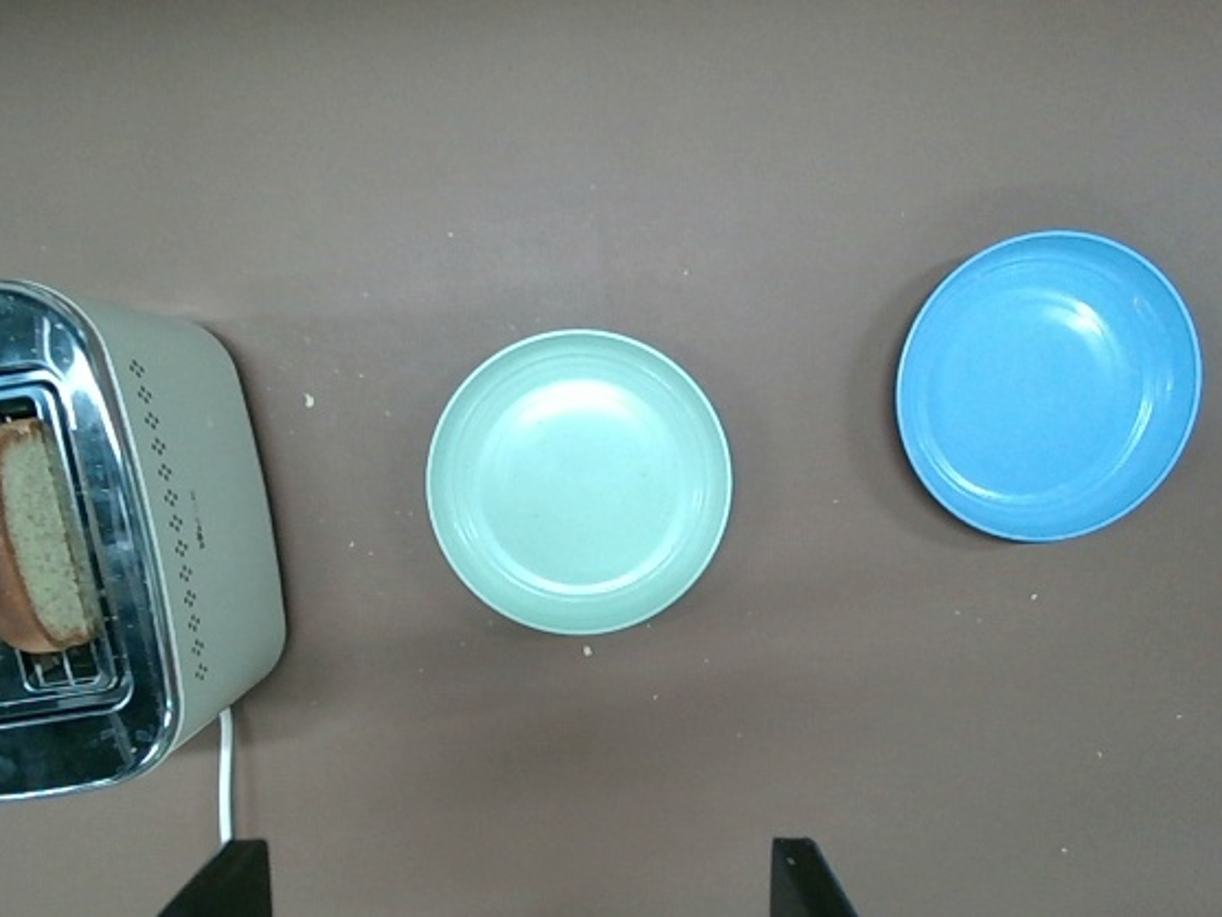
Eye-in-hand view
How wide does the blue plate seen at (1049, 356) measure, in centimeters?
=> 20.1cm
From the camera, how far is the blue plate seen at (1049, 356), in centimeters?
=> 55.7cm
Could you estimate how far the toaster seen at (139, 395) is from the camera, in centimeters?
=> 41.9cm
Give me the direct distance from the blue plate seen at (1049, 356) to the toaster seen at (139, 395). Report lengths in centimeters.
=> 54.9cm
